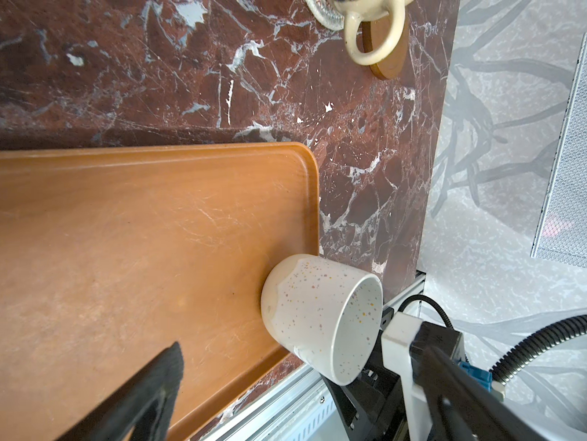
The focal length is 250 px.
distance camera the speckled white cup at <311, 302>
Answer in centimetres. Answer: Seen from the camera, the speckled white cup at <311, 302> lies at a depth of 20.5 centimetres.
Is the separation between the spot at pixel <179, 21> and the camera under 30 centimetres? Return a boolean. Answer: True
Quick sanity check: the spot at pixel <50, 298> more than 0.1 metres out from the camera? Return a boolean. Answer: True
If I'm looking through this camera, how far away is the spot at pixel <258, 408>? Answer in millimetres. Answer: The camera sees the spot at pixel <258, 408> at a depth of 289 millimetres.
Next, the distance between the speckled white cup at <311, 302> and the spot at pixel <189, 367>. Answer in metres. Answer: The vector from the speckled white cup at <311, 302> to the spot at pixel <189, 367> has a length of 0.117 metres.
